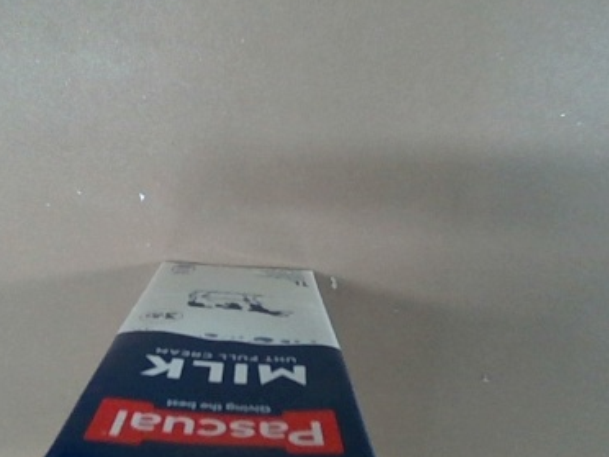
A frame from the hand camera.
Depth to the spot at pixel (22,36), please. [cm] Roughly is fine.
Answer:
About 28 cm from the camera.
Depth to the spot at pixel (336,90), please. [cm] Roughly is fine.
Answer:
About 30 cm from the camera.
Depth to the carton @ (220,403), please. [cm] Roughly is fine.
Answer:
About 16 cm from the camera.
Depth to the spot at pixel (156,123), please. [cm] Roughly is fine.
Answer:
About 30 cm from the camera.
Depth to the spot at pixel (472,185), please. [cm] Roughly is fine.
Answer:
About 31 cm from the camera.
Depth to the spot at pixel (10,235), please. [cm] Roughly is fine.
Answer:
About 30 cm from the camera.
